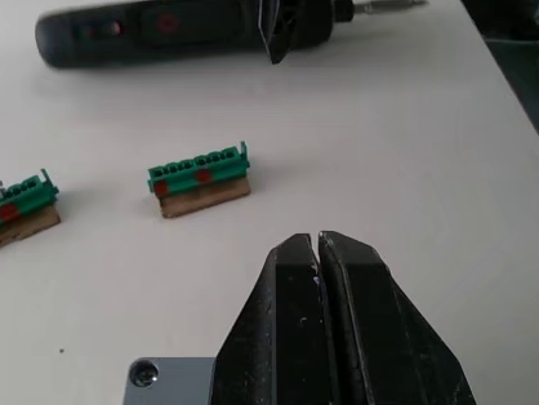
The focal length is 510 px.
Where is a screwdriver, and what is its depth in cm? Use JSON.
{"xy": [176, 27], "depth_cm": 29.6}
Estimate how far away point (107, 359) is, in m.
0.206
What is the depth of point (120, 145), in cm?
27.9
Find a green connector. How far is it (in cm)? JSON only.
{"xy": [176, 178], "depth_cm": 24.1}
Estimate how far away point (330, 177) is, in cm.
25.9
